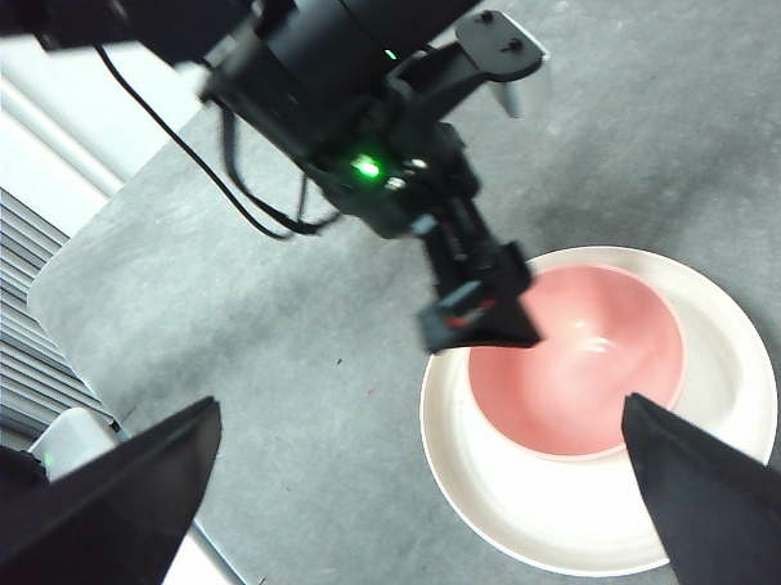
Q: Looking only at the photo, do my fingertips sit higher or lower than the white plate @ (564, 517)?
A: The fingertips are higher in the photo.
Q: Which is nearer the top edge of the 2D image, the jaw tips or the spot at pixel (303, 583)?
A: The jaw tips are nearer the top of the 2D image than the spot at pixel (303, 583).
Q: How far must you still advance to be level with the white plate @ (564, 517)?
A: The white plate @ (564, 517): 149 mm.
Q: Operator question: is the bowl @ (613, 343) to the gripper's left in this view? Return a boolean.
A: false
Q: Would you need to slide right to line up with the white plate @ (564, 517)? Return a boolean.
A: true
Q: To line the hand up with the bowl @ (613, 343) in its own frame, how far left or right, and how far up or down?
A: It's 119 mm right and 100 mm down in the gripper's frame.
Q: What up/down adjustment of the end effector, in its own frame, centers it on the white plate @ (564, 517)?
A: Move the gripper 172 mm down.
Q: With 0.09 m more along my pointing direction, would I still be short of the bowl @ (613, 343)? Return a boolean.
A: true
